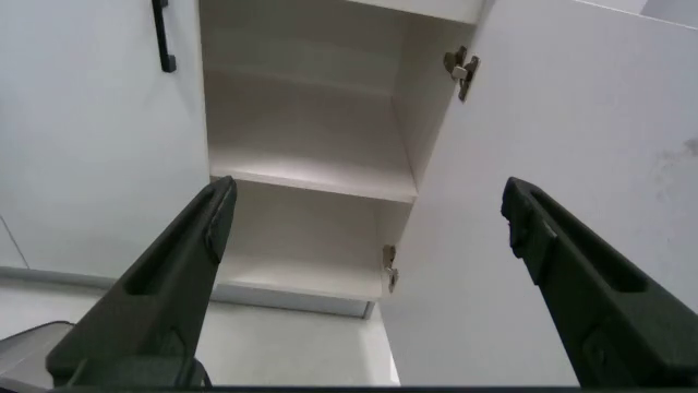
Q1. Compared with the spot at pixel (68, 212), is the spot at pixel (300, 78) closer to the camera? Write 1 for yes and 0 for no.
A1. 0

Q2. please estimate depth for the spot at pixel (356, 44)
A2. around 90.1 cm

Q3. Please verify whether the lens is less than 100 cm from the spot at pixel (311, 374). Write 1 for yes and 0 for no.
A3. 1

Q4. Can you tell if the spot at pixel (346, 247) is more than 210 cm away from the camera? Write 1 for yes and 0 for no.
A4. 0

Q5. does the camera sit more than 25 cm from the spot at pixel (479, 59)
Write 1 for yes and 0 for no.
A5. 1

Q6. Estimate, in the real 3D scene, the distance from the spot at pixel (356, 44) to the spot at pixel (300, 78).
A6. around 17.2 cm

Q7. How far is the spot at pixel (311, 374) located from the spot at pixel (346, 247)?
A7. around 28.9 cm

